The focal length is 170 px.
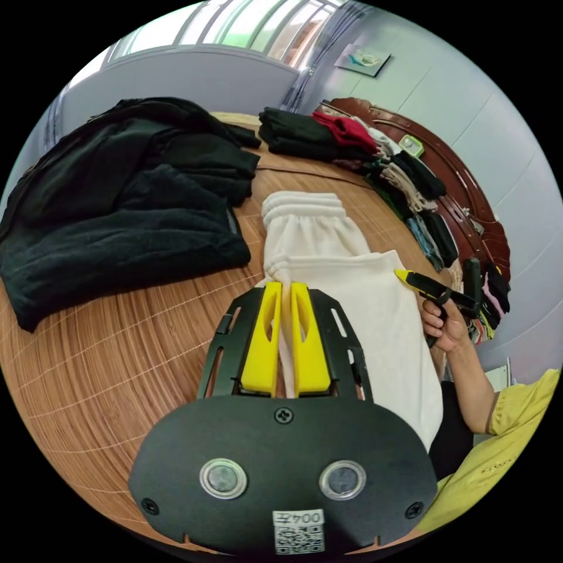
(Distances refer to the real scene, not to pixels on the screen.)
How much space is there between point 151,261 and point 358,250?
332 millimetres

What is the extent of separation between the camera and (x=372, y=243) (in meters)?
0.436

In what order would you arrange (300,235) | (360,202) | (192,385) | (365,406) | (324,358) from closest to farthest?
1. (365,406)
2. (324,358)
3. (192,385)
4. (300,235)
5. (360,202)

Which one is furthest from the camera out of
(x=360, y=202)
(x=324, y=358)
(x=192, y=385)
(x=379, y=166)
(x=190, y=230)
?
(x=379, y=166)

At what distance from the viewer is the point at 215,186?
10.04 inches

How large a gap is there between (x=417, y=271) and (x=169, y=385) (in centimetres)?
74.4

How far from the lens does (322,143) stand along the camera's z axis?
1.825 feet

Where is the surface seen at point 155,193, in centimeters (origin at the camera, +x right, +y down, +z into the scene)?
(-20.0, -14.6, 18.7)

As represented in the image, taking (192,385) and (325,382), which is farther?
(192,385)

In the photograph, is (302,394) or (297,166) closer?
(302,394)

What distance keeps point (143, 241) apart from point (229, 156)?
27.5 cm

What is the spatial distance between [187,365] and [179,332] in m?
0.041

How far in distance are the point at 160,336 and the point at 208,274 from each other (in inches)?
4.11

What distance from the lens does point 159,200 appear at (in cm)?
19.1

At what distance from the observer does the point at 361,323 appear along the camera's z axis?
0.806ft

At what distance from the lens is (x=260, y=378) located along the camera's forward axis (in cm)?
6.3

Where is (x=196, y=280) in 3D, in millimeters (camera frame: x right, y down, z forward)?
(-118, -9, 207)

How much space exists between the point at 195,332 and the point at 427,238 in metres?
0.999

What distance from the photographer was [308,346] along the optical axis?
0.078m

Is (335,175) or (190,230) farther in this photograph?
(335,175)

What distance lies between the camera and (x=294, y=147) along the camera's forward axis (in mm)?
510

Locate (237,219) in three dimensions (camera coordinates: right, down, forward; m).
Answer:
(-0.085, -0.127, 0.286)

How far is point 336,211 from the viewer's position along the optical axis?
0.296 metres
